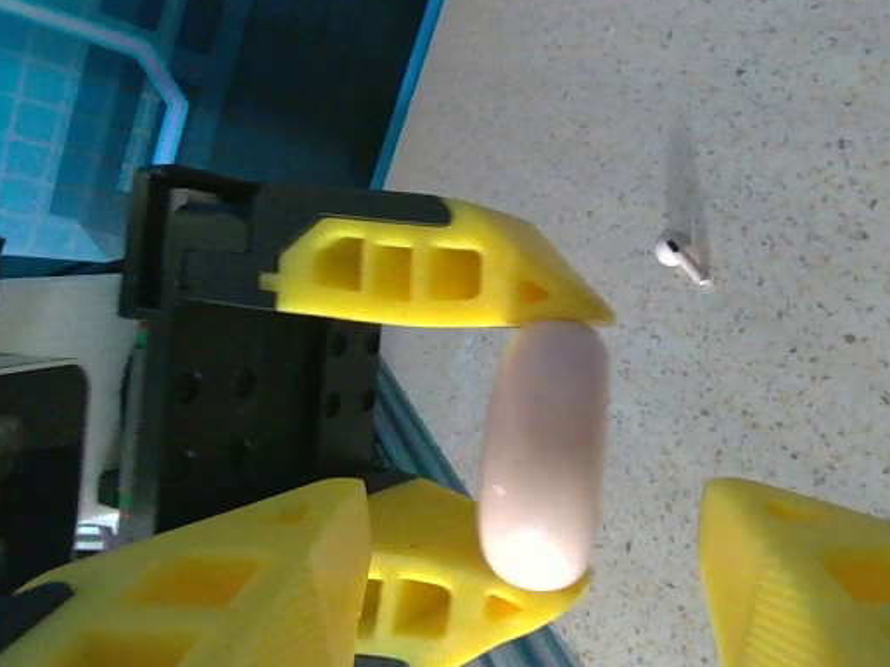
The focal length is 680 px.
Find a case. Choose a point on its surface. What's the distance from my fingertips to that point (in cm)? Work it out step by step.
Where the fingertips would meet: pixel (532, 510), depth ≈ 9.3 cm
Case: pixel (546, 443), depth ≈ 11.2 cm
Ahead = object depth − fingertip depth = 11.2 − 9.3 = 1.9 cm
Right of the fingertips ≈ 0.3 cm
Down from the fingertips ≈ -0.4 cm
Distance = √(ahead² + right² + down²) = √(1.9² + 0.3² + (-0.4)²) = 2.0 cm
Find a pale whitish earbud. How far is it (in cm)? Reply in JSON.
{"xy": [681, 254], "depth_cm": 30.0}
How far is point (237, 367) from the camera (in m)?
0.152
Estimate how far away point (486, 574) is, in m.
0.123
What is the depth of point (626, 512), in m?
0.307
